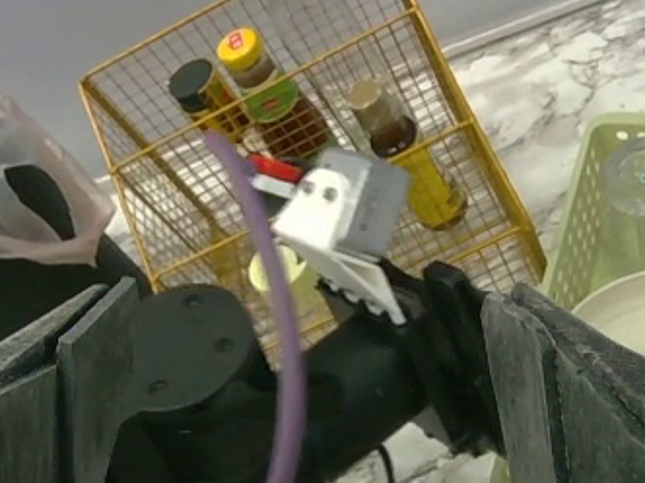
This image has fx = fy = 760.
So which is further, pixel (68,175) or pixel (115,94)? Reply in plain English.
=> That would be pixel (115,94).
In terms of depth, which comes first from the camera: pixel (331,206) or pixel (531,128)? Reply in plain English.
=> That would be pixel (331,206).
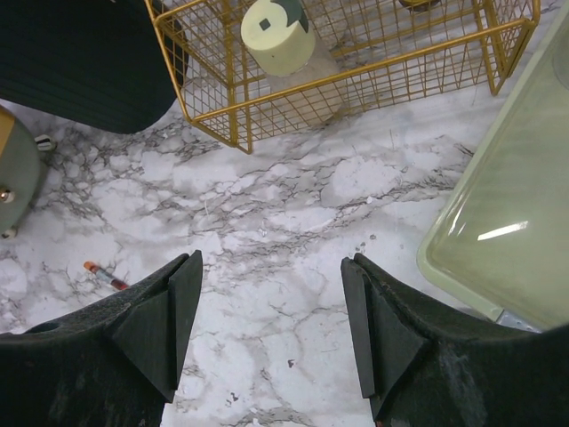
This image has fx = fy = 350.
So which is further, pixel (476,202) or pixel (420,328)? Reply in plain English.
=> That would be pixel (476,202).
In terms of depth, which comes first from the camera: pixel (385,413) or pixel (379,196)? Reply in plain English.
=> That would be pixel (385,413).
